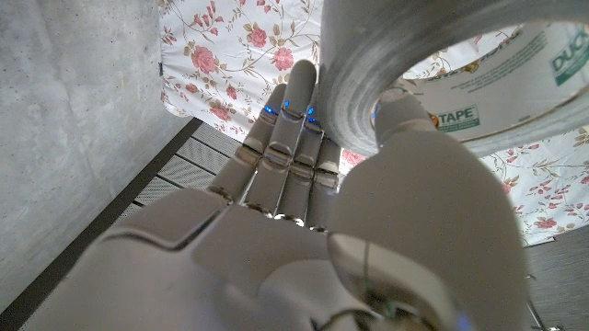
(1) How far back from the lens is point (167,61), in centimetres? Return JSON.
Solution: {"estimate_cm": 62.3}
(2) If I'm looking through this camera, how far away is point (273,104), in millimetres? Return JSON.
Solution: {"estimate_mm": 123}
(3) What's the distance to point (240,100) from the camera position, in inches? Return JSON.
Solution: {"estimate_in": 26.2}
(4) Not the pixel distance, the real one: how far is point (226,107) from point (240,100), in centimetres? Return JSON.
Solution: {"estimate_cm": 5.7}
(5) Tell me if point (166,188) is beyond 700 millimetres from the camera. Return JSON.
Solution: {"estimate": true}
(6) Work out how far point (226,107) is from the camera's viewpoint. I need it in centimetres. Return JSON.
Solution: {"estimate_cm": 68.5}
